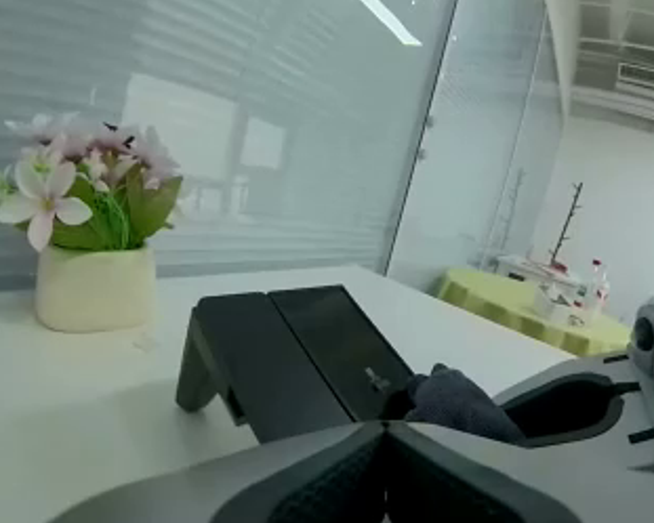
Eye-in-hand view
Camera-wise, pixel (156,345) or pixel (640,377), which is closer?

pixel (640,377)

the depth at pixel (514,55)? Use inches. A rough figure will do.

44 inches

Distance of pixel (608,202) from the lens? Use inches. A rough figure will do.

89 inches

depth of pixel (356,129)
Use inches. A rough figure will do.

25 inches

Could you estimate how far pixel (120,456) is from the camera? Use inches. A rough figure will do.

6 inches

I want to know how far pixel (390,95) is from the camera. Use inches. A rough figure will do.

27 inches

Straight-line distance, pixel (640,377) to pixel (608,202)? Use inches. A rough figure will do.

132 inches

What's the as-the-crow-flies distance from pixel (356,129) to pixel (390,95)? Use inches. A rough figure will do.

5 inches

